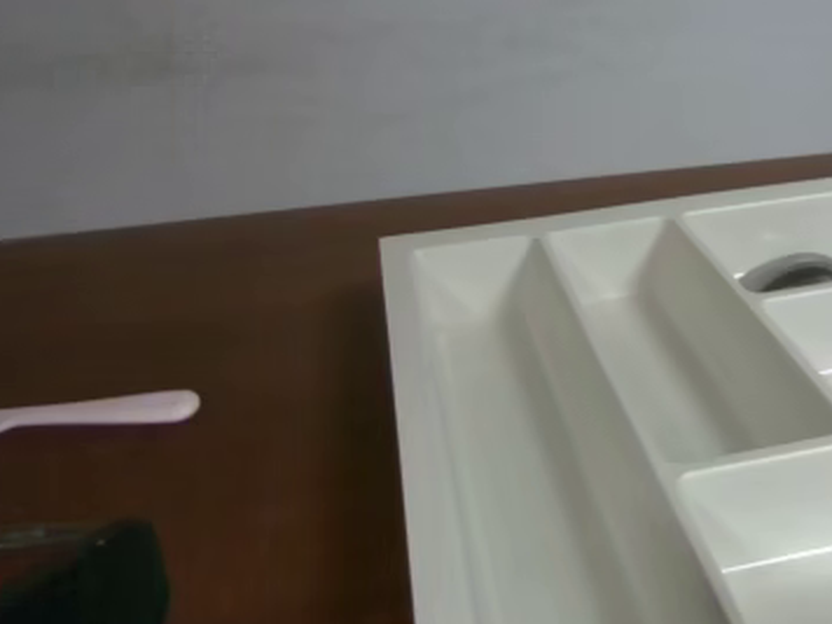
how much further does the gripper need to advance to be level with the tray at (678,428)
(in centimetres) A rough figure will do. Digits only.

23

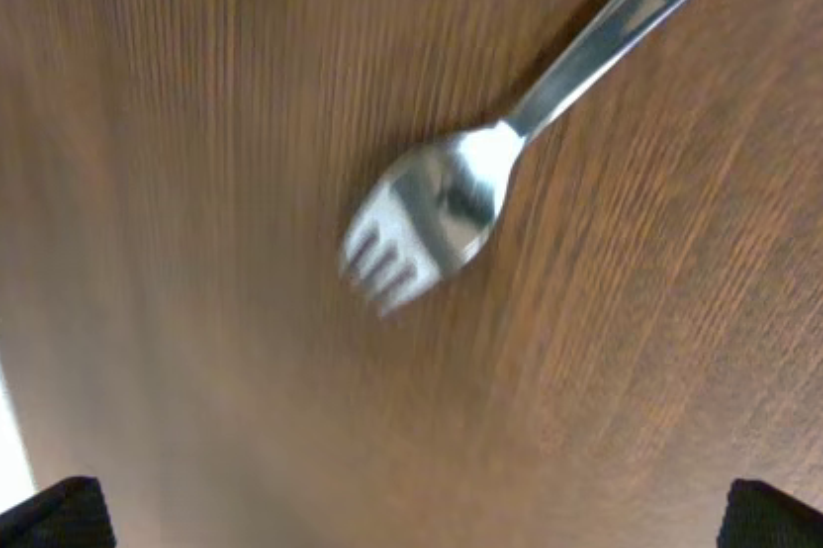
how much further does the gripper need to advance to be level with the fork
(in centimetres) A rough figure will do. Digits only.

7

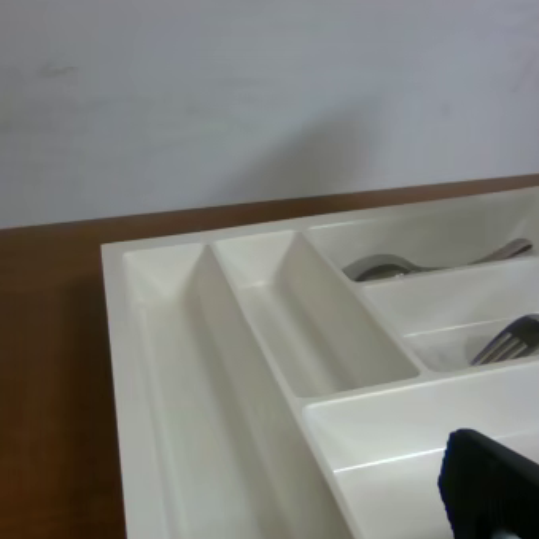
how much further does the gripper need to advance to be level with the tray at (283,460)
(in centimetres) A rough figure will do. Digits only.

13

